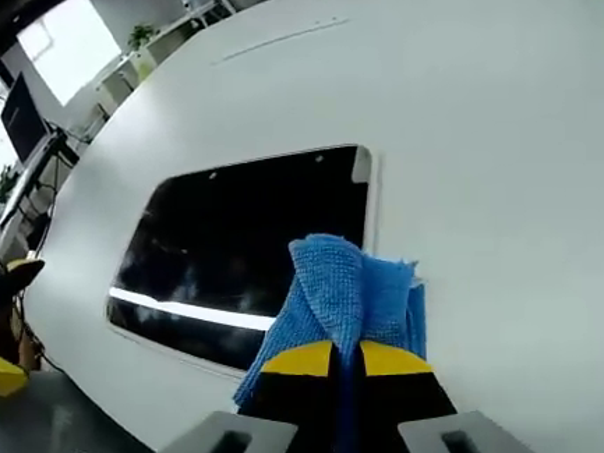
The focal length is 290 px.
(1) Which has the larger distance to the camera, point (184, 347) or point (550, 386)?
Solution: point (184, 347)
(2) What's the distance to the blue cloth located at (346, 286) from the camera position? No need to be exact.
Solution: 11 centimetres
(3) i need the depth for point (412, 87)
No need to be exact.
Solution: 23 centimetres
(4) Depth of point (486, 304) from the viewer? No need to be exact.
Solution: 12 centimetres
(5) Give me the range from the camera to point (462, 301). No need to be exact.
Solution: 13 centimetres
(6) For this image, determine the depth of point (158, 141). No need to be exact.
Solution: 39 centimetres
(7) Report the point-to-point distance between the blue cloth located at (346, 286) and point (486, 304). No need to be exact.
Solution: 7 centimetres
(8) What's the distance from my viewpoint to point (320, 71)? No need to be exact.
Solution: 31 centimetres
